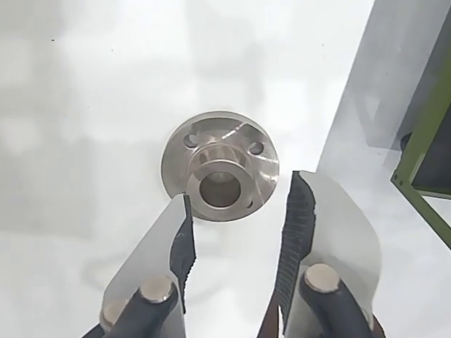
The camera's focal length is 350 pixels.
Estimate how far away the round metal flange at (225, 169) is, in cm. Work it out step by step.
Real span: about 5.3 cm
Opposite edges: (175, 131), (266, 200)
Span in the image = sqrt((266 - 175)^2 + (200 - 131)^2) = 114 px
Distance from the camera = focal length * real span / span in the image = 350 * 5.3 / 114 = 16.3 cm
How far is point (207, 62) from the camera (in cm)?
14.4
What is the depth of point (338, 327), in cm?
7.4
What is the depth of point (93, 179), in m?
0.171
